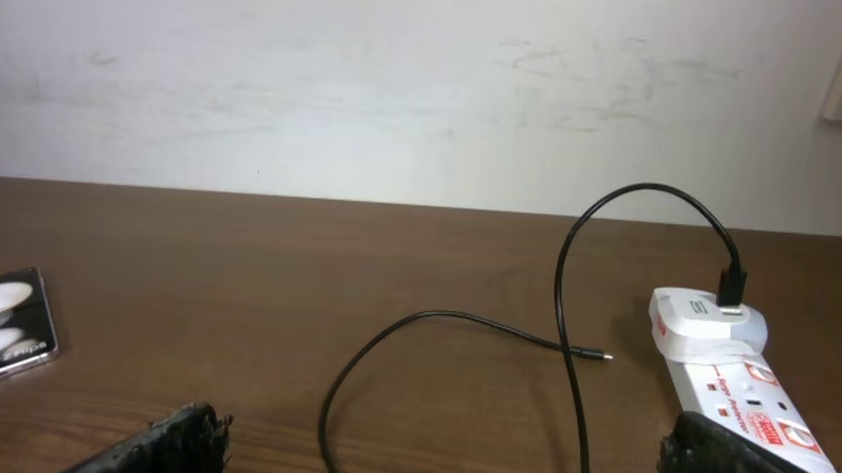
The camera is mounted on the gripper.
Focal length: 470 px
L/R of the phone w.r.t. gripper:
Left
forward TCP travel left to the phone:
9.3 in
